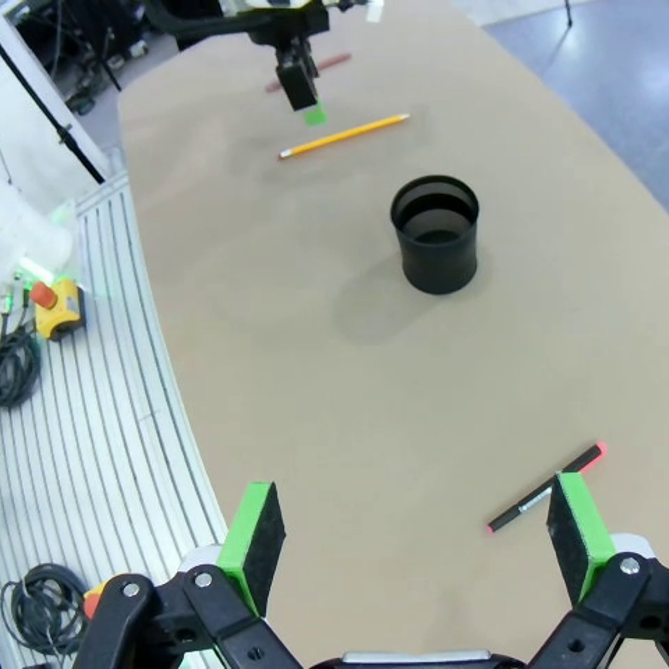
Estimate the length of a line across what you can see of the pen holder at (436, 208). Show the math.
True size: about 12.0 cm
Edges: (434, 176), (434, 293)
Size in pixels = 293 - 176 = 117 px
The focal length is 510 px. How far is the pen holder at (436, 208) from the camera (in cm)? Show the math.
Depth = focal length * true size / size in pixels = 510 * 12.0 / 117 = 52.3 cm
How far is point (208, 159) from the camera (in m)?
0.652
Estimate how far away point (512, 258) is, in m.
0.541
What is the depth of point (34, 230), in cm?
69.0
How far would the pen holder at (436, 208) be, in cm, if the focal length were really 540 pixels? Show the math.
Depth = focal length * true size / size in pixels = 540 * 12.0 / 117 = 55.4 cm
